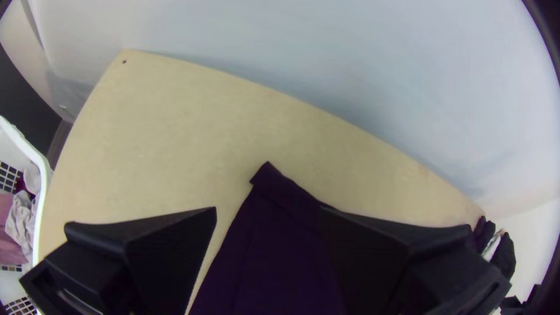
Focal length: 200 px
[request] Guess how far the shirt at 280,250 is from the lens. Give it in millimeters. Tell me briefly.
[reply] Around 208 millimetres.
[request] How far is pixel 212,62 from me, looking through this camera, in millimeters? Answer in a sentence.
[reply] The depth is 259 millimetres.
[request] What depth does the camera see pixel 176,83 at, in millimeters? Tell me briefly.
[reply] Maybe 238 millimetres.
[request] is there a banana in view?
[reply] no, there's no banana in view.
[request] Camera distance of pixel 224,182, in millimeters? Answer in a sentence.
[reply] The camera is 220 millimetres from pixel 224,182.
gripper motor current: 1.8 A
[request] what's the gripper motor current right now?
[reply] 1.8 A
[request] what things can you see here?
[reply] dark cloth, a tan tabletop, a white basket with clothes, black gripper fingers
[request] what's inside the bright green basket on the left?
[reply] the basket is white, and it has clothes in it
